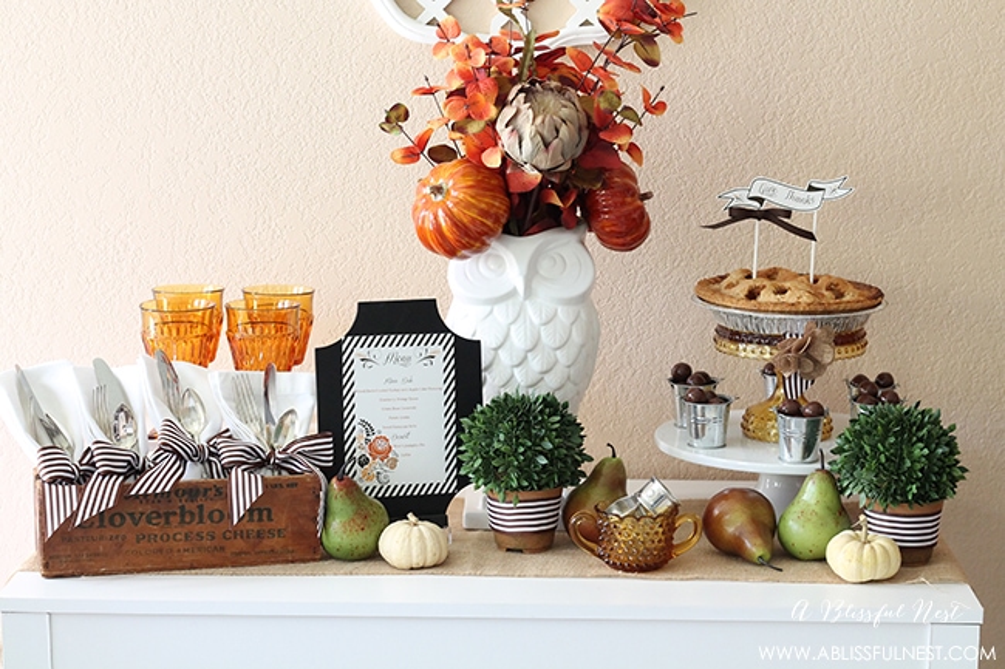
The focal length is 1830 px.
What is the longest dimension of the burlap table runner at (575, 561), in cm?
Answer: Approx. 100.2 centimetres
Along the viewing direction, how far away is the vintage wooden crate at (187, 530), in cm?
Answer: Approx. 195.9 centimetres
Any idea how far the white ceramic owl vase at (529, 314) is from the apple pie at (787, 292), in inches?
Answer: Approx. 11.5 inches
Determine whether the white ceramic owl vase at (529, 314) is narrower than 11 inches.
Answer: Yes
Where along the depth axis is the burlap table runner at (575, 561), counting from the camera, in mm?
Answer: Approx. 1994 millimetres
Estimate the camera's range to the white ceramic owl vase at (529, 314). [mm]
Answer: Approx. 2053 millimetres
